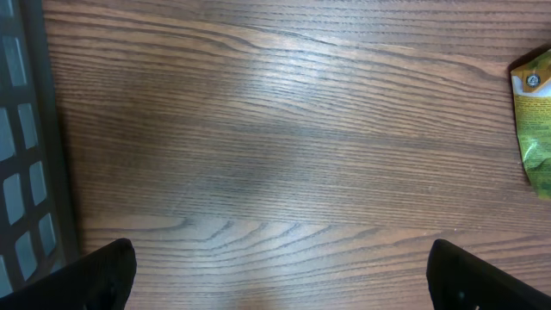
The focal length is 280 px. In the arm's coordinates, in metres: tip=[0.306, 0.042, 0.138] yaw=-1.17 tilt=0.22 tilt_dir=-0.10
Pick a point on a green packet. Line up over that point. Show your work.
Green packet: pixel (530, 76)
Where the gripper would land: (257, 149)
Offset right in the picture ≈ 0.227 m
Offset up in the picture ≈ 0.062 m
Picture right, in the arm's axes = (cos(yaw), sin(yaw)) = (cos(-1.17), sin(-1.17)) = (0.390, -0.921)
Picture up, in the arm's axes = (-sin(yaw), cos(yaw)) = (0.921, 0.390)
Move = offset right * picture right + offset up * picture up = 0.227 * (0.390, -0.921) + 0.062 * (0.921, 0.390) = (0.146, -0.185) m
Target = tip + move = (0.306, 0.042) + (0.146, -0.185) = (0.452, -0.143) m
Length of the move = sqrt(0.146^2 + (-0.185)^2) = 0.236 m
Lined up before the move (within 0.02 m)? 0.236 >= 0.02, so no
